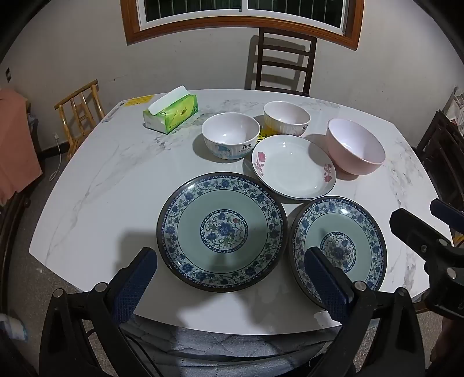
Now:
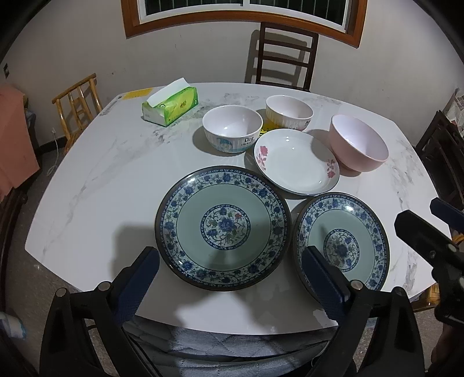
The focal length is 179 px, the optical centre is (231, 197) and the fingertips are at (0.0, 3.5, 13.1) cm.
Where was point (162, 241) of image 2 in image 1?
[164, 244]
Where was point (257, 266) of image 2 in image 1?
[254, 268]
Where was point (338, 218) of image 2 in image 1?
[335, 221]
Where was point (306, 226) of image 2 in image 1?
[302, 230]
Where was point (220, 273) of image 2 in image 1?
[219, 275]
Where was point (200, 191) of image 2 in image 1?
[200, 197]
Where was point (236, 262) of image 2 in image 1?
[234, 265]
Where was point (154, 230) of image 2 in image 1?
[156, 234]
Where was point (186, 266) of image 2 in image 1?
[187, 268]
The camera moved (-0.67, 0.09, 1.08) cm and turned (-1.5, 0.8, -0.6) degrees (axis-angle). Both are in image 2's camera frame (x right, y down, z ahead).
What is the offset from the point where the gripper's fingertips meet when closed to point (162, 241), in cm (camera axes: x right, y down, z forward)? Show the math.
In image 1: (164, 244)
Lens distortion: small
With the camera's turn undone = (164, 244) rotated by (1.5, -0.8, 0.6) degrees = (161, 239)
Parallax in y = 239 - 241 = -2 px, too small to triangulate
Depth by eye ≈ 23.2 cm
Right of the camera ≈ -9.5 cm
Down from the camera ≈ 6.2 cm
Offset = (right, down, depth) - fingertips = (-9.5, 6.2, 23.2) - (0.0, 3.5, 13.1) = (-9.5, 2.7, 10.1) cm
Between the fingers? no
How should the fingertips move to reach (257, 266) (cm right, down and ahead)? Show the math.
In image 1: (254, 268)
Lens distortion: small
With the camera's turn undone = (254, 268) rotated by (1.5, -0.8, 0.6) degrees = (251, 263)
Parallax in x = 251 - 257 = -6 px, too small to triangulate
Depth by eye ≈ 21.9 cm
Right of the camera ≈ 3.4 cm
Down from the camera ≈ 9.0 cm
Offset = (right, down, depth) - fingertips = (3.4, 9.0, 21.9) - (0.0, 3.5, 13.1) = (3.4, 5.5, 8.8) cm
Between the fingers? no
